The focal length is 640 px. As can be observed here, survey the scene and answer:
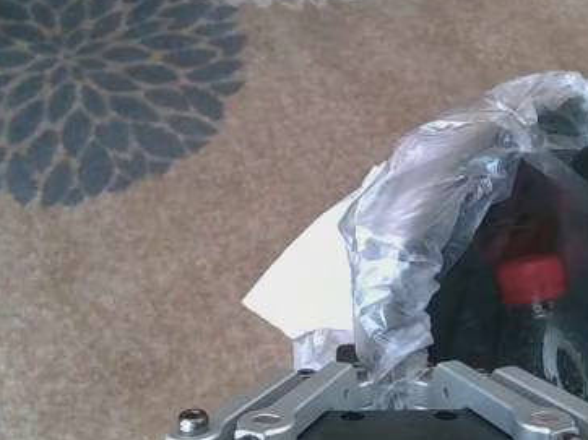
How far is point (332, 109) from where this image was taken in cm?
67.8

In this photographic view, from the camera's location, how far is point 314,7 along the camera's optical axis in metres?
0.76

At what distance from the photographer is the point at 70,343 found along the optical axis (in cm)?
53.8

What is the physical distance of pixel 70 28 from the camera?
727 mm

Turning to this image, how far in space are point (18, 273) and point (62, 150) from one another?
0.13 metres

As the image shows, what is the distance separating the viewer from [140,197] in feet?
2.01

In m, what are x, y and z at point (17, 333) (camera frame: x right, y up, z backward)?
(-0.223, -0.092, -0.542)

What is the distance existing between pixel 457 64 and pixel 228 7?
0.903 ft

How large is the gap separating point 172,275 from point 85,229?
9.4 cm

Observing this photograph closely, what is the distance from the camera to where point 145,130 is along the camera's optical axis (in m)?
0.66

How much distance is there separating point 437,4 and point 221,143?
337mm

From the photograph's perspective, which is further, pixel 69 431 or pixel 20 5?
pixel 20 5

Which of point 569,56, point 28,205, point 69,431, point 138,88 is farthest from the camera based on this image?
point 569,56

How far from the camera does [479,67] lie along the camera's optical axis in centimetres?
71.9

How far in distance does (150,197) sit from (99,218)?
0.05 metres

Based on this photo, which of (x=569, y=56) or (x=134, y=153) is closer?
(x=134, y=153)

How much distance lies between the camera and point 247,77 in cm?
69.9

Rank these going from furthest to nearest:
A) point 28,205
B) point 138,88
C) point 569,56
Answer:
point 569,56, point 138,88, point 28,205

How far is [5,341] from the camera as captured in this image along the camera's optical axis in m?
0.54

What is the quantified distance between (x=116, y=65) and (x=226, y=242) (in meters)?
0.25

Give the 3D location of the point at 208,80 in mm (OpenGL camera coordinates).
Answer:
(-90, 149, -694)

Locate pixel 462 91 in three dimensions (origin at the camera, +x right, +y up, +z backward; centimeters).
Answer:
(18.7, 14.3, -69.8)

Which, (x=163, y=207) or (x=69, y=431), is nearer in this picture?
(x=69, y=431)
